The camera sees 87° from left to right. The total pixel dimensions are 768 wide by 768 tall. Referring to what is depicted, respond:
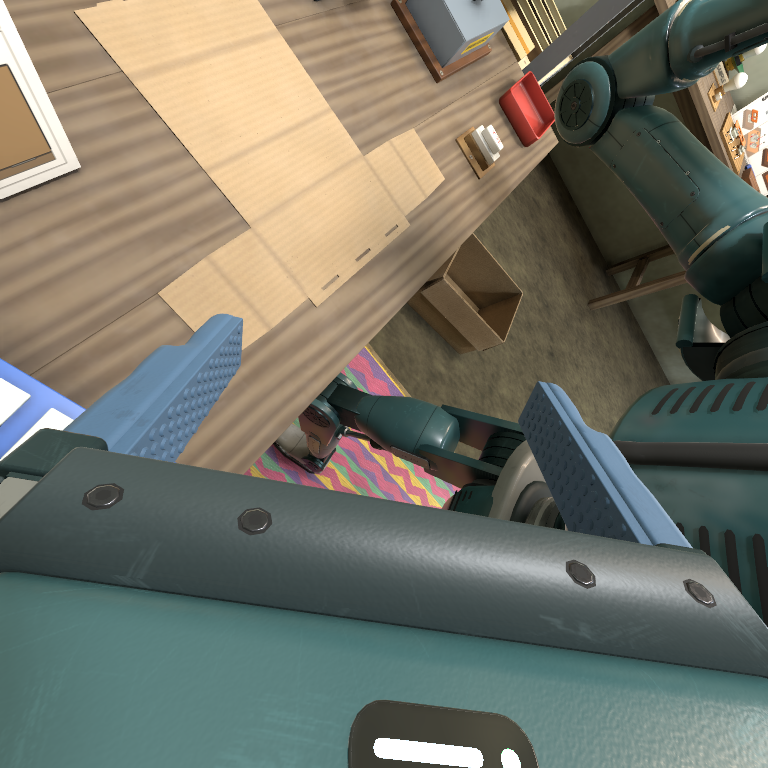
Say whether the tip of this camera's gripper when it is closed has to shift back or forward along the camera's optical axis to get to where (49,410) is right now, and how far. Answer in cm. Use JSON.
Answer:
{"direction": "forward", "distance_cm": 11.2}

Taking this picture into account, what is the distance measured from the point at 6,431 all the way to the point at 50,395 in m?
0.031

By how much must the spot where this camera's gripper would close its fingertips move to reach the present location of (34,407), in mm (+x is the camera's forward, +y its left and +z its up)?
(112, 233, -20)

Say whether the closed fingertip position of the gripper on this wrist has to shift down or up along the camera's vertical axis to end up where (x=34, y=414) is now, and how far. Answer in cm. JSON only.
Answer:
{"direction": "down", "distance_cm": 2.4}

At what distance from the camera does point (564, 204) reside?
2498mm

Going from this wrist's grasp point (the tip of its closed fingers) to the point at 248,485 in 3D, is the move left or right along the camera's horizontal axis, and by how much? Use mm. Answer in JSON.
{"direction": "left", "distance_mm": 23}

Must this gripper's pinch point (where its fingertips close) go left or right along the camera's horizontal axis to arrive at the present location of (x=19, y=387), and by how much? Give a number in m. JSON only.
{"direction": "left", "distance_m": 0.241}

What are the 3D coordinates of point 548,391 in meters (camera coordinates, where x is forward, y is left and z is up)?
(0.147, -0.060, -0.003)

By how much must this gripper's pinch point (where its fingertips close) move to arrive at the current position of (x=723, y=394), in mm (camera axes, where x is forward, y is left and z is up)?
(134, -241, -12)

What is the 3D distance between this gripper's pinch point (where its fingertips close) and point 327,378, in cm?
30.2

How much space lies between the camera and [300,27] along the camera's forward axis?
49.4cm

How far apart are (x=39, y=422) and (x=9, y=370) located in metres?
0.039

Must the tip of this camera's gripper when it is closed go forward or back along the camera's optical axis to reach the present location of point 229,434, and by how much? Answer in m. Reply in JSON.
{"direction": "forward", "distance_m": 0.226}

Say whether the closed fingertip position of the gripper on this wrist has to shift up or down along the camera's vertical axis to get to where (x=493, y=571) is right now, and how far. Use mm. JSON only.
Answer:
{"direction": "down", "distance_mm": 32}

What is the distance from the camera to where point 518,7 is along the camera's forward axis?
1.259 meters

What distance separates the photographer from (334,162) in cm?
49.2

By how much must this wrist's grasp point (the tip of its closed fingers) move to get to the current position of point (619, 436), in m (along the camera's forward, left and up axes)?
(0.147, -0.174, -0.044)

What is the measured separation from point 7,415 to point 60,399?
0.092 ft

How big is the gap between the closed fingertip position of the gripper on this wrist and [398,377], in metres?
1.398

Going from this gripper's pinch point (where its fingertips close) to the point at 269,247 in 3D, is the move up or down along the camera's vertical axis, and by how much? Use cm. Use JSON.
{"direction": "up", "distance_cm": 14.2}
